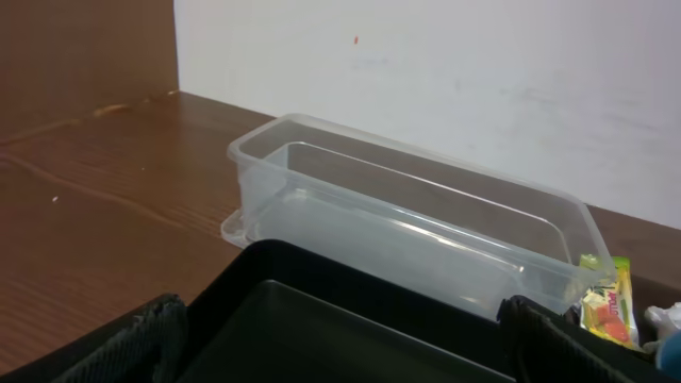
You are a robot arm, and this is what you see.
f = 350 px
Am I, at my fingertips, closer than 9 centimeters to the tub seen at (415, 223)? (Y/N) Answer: N
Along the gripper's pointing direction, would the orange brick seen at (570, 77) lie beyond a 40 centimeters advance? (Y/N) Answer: I don't see the orange brick anywhere in the frame.
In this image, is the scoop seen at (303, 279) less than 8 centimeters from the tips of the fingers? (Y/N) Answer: I don't see the scoop anywhere in the frame.
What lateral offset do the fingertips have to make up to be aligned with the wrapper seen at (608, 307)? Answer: My estimate is 25.9 centimeters to the right.
